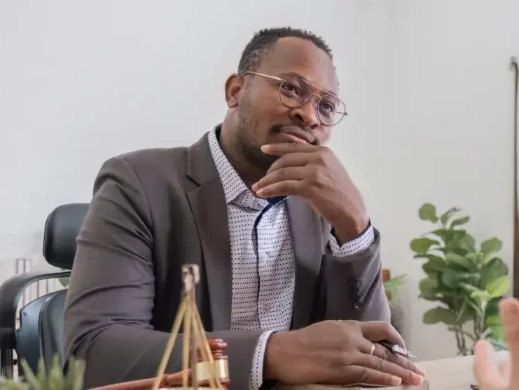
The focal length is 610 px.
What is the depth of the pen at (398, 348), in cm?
88.2
